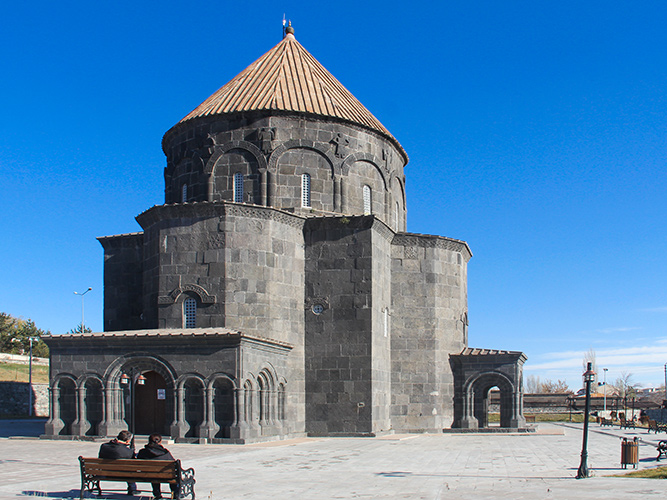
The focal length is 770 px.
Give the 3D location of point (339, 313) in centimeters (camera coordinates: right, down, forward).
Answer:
(22, 234, 2855)

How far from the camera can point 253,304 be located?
27.4m

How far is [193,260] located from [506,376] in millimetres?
13447

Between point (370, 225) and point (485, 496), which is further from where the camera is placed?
point (370, 225)

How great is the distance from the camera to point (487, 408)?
104 feet

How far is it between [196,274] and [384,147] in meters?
10.5

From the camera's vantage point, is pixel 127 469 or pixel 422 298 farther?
pixel 422 298

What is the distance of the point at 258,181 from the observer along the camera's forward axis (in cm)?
3039

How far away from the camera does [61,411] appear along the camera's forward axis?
83.8ft

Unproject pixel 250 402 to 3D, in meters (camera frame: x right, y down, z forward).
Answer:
(-2.62, 4.81, 24.48)

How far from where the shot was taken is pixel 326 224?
95.7 ft

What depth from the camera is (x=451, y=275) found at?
106 ft

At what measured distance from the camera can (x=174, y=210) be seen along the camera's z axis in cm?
2778

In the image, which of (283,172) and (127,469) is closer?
(127,469)

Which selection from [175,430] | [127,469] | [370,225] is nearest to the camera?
[127,469]

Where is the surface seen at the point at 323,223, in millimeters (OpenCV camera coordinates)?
(-375, -998, 29180)

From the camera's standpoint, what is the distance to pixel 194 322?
1072 inches

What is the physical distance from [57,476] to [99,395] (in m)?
10.5

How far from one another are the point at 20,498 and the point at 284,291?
55.0 feet

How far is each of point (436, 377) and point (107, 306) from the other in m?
13.6

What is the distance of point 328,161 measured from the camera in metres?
30.9

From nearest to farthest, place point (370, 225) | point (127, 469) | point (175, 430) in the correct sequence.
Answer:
point (127, 469), point (175, 430), point (370, 225)

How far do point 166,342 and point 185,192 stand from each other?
8.89 meters
